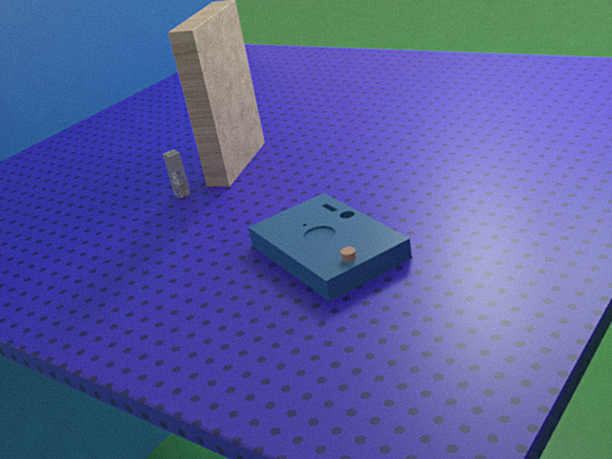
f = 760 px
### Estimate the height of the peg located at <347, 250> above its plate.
1.0 cm

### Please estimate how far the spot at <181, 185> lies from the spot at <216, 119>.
11.4 cm

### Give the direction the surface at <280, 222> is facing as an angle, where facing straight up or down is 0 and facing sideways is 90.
0°

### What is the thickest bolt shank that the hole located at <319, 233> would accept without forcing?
3.9 cm

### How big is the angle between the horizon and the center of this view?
29°

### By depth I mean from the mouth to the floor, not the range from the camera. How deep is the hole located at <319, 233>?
0.4 cm

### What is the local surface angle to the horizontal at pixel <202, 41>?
90°

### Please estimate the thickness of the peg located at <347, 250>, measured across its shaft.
1.7 cm

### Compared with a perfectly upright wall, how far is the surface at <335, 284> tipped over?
0°

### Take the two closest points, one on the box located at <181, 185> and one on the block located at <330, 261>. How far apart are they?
20.8 cm

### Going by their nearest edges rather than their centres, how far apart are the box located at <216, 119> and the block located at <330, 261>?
18.2 cm

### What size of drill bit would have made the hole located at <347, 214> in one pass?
1.9 cm

